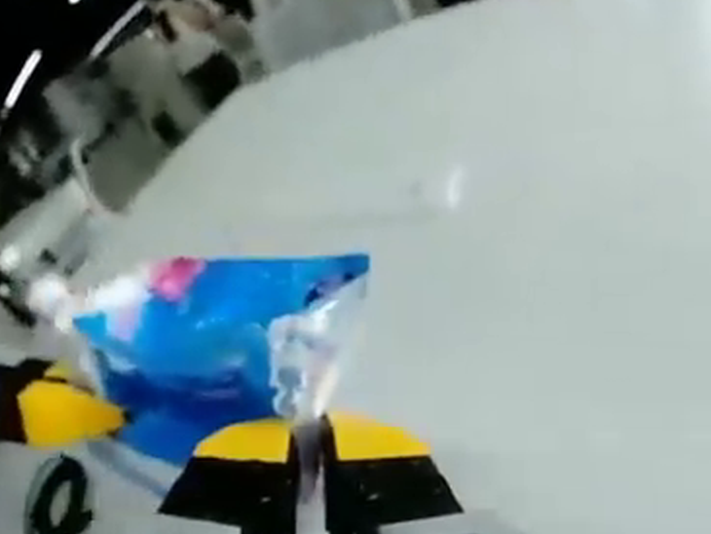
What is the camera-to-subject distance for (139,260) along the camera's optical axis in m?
0.573

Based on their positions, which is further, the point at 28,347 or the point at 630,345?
the point at 28,347

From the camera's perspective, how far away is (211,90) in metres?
3.144

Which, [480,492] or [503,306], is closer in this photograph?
[480,492]

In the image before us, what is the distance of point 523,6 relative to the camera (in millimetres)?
573

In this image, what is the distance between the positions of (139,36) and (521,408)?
15.240 ft

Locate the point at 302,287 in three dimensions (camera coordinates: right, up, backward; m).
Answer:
(-0.020, -0.008, -0.154)

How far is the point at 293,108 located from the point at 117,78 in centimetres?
415.8

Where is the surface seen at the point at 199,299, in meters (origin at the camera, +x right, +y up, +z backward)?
(-0.065, -0.014, -0.164)

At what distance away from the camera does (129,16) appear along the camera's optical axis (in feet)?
10.851

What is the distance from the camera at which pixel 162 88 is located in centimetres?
376.0

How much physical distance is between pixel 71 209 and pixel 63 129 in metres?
2.870

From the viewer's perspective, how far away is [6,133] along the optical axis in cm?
320.1

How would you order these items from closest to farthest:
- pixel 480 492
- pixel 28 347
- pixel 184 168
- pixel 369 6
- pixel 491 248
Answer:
1. pixel 480 492
2. pixel 491 248
3. pixel 28 347
4. pixel 184 168
5. pixel 369 6

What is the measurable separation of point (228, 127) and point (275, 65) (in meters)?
0.337

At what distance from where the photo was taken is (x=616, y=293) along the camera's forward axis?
221 millimetres

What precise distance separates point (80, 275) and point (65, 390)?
66.4cm

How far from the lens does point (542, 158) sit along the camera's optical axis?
32.7 cm

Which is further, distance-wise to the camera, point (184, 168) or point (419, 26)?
point (184, 168)

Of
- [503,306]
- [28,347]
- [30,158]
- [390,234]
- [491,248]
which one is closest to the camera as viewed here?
[503,306]

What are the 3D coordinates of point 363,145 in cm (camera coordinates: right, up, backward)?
(1.1, 14.7, -48.7)

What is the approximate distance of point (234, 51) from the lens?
2752 mm

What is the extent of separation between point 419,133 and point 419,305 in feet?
0.768
